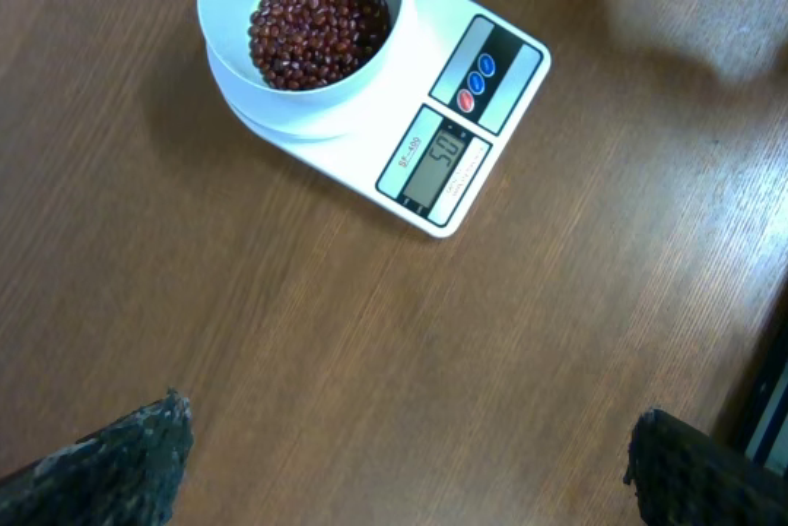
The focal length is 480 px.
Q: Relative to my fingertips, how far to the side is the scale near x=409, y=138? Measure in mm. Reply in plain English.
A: Taken left-right from the claw, the scale is located 6 millimeters left.
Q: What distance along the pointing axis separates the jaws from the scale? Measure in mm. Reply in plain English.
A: Looking down the gripper's axis, the fingertips are behind the scale by 255 millimeters.
